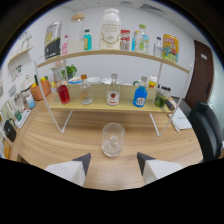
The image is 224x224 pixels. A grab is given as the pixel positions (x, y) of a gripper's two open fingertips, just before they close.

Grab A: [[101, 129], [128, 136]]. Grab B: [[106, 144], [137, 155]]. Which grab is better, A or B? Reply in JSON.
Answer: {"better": "A", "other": "finger_hits_object"}

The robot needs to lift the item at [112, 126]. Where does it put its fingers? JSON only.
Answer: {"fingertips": [[99, 135], [127, 137]]}

